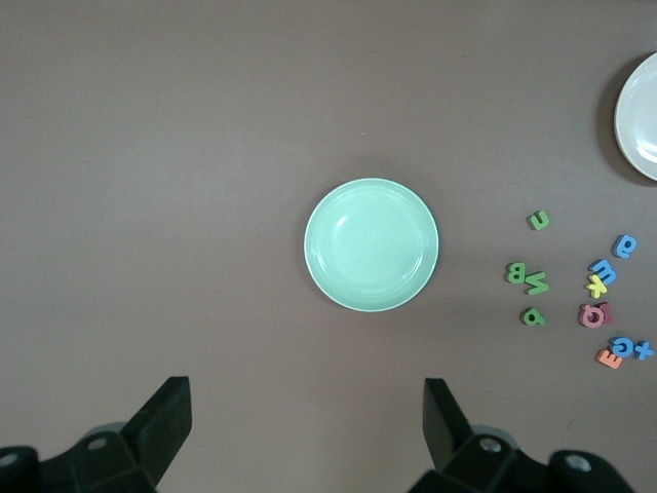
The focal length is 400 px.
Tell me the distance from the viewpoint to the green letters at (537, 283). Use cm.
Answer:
~61.3 cm.
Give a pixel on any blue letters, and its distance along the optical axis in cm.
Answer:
(603, 272), 61.0 cm
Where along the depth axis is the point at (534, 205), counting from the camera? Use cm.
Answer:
~60.8 cm.
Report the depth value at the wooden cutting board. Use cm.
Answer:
No wooden cutting board in view.
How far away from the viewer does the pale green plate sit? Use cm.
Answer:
~61.3 cm.
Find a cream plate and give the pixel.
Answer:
(642, 112)
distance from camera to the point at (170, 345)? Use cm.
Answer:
~64.1 cm.
